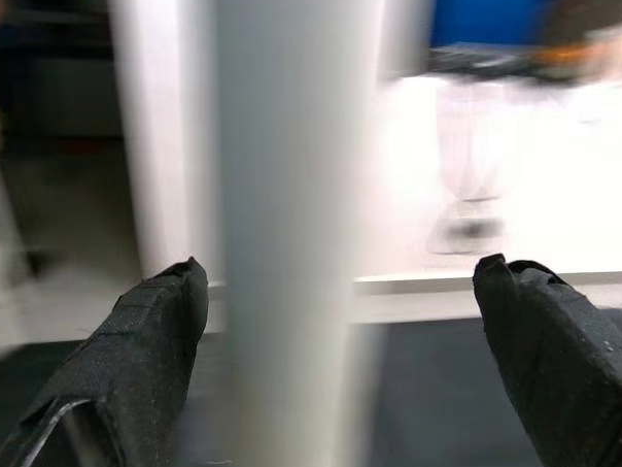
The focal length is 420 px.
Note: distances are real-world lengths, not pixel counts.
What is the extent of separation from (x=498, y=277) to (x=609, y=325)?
2.4 centimetres

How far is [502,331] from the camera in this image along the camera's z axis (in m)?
0.089

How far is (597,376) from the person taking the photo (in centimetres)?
6.2

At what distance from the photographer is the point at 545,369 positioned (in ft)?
0.241

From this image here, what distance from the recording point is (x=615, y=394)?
0.060 m

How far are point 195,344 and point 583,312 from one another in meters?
0.075

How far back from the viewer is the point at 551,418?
2.85 inches

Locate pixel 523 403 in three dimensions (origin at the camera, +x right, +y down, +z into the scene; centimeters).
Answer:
(4.0, 3.2, 8.0)

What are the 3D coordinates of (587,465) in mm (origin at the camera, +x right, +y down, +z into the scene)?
(42, 35, 65)

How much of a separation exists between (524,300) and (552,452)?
0.084 feet

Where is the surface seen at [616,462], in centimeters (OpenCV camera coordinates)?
(4.4, 3.3, 6.3)

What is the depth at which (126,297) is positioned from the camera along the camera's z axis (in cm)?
8.4

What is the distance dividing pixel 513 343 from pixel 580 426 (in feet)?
0.065

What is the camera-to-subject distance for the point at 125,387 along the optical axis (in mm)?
63

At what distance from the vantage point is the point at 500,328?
0.089m

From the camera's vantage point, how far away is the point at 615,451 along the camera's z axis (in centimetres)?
6.2
